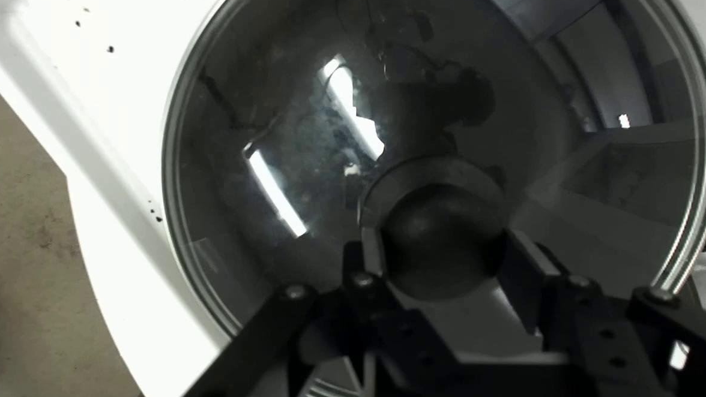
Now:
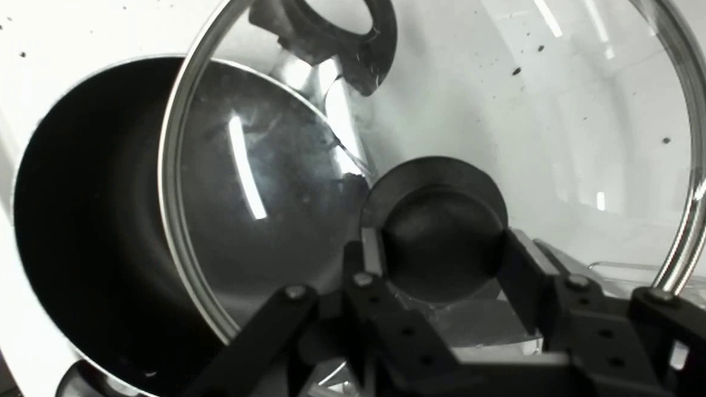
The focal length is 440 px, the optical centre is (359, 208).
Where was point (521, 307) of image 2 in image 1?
on the gripper
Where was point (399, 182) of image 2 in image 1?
moved
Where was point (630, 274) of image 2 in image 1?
out of view
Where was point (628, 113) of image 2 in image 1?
out of view
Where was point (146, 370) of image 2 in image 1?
hidden
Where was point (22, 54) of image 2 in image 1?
[112, 55]
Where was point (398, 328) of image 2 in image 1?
on the gripper
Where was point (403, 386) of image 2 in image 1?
on the gripper
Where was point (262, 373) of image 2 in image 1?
on the gripper
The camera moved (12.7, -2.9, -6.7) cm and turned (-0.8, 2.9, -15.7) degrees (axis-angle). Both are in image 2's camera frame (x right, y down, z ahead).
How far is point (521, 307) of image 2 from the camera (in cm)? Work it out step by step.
Match in image 1: it moves with the camera, so can't triangulate
Depth: about 14.8 cm
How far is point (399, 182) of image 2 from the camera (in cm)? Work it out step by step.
Match in image 1: it moved, so can't triangulate
Depth: about 17.6 cm
